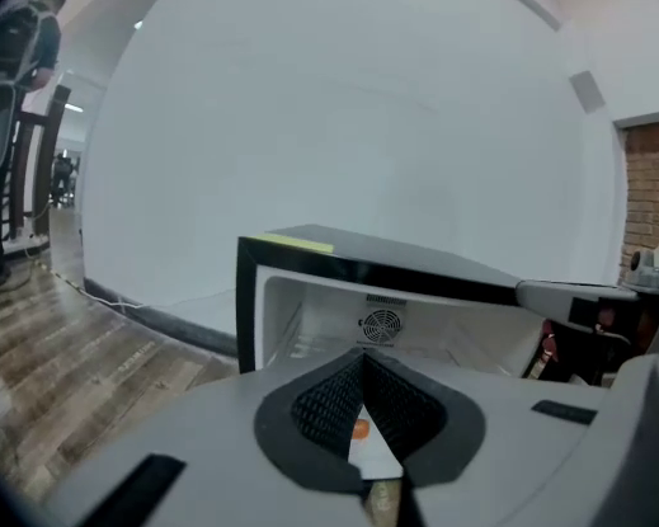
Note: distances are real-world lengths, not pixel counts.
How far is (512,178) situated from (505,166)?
1.81 inches

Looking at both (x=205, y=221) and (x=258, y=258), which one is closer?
(x=258, y=258)

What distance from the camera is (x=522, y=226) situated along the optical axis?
17.96 inches

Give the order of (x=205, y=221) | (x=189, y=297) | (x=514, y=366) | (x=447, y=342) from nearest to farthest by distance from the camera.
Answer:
(x=514, y=366), (x=447, y=342), (x=205, y=221), (x=189, y=297)

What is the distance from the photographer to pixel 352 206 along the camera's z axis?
48.1 cm

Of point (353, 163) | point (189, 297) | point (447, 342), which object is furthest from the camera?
point (189, 297)

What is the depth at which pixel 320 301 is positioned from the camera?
1.296ft

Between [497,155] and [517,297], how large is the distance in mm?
561

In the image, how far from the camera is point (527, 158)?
15.73 inches

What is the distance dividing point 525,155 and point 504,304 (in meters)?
0.681

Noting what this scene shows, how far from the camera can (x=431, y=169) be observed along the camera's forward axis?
0.445 metres

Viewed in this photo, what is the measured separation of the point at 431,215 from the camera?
0.473 meters

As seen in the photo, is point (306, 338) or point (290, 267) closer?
point (290, 267)

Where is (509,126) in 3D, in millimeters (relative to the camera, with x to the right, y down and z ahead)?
(590, -467, 382)

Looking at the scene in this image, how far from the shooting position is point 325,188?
18.70 inches

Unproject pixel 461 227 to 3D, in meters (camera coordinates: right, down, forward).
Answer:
(0.384, -0.103, 0.474)

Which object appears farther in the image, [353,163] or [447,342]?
[353,163]

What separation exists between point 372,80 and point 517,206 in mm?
613

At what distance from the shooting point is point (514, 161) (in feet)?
1.345

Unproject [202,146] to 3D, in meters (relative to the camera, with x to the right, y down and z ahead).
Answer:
(-0.380, -0.329, 0.464)

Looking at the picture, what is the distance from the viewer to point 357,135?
439 millimetres

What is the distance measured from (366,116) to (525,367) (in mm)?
643

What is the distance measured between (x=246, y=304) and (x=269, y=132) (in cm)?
47.8
